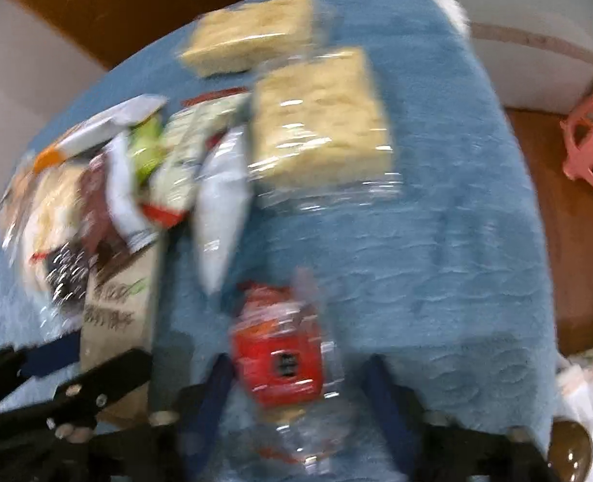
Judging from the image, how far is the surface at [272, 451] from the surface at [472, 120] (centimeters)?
18.8 cm
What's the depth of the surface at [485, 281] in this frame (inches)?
4.2 in
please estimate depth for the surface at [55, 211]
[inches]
6.7 in
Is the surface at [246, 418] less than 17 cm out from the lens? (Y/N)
Y
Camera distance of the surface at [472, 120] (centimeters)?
12.6 cm
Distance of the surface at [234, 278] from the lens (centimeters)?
14.0 cm
